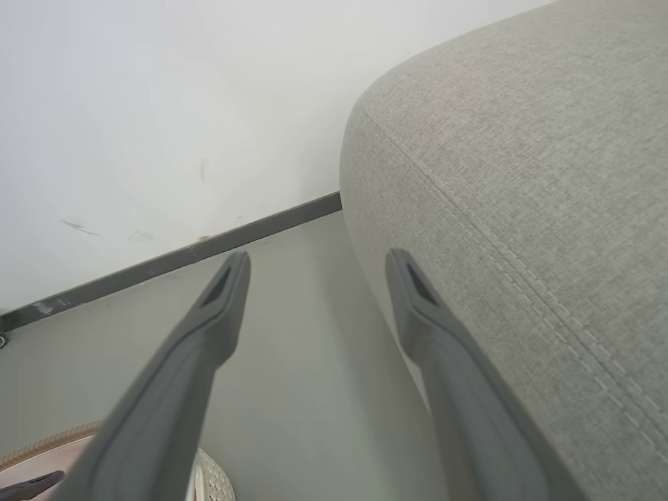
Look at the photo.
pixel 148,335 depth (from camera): 0.652 m.
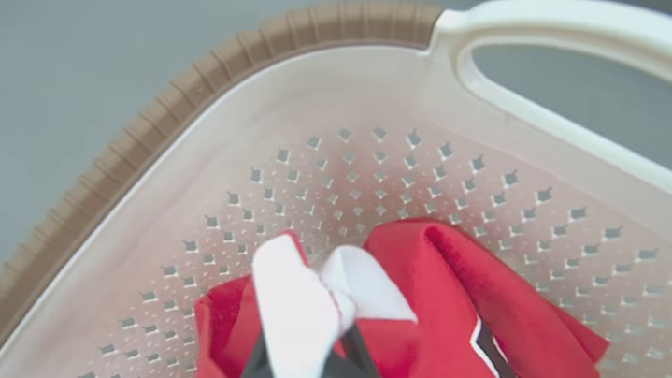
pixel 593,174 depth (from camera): 0.151 m.
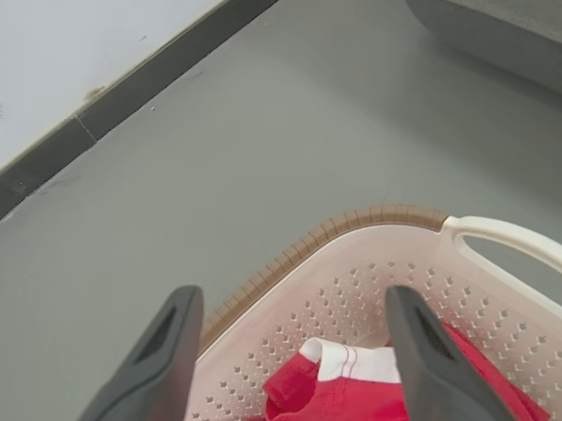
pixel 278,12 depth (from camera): 0.733 m.
